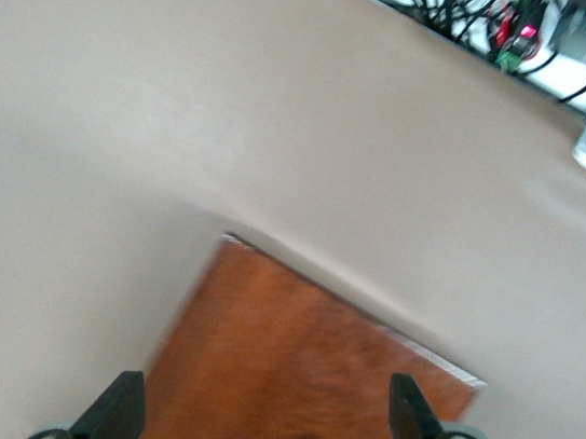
Query: Estimate depth: the box lid near x=301, y=394. Answer in mm. Leave out the unit.
Result: 354
Query: If I'm looking through this camera, how far away is the spot at pixel x=371, y=54 (mm)? Leave out the unit.
Result: 572
Query: What's the as-the-crow-flies distance from the spot at pixel x=278, y=187 to the box lid near x=301, y=394 (mm)? Leave out the unit.
Result: 293
